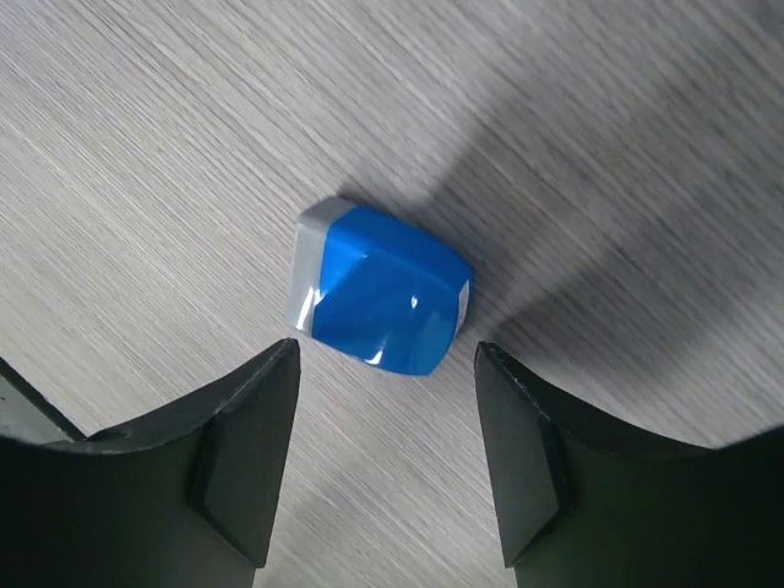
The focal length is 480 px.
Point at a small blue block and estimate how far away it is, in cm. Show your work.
Position in the image: (380, 293)
Opposite edges: (294, 252), (460, 326)
Size in the image = √((460 - 294)² + (326 - 252)²) = 182 px
Actual size ≈ 5.2 cm
Depth = focal length · actual size / size in the image = 480 · 5.2 / 182 = 13.7 cm
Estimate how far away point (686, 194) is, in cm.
11.1
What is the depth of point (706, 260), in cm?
11.5
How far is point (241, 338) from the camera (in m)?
0.204
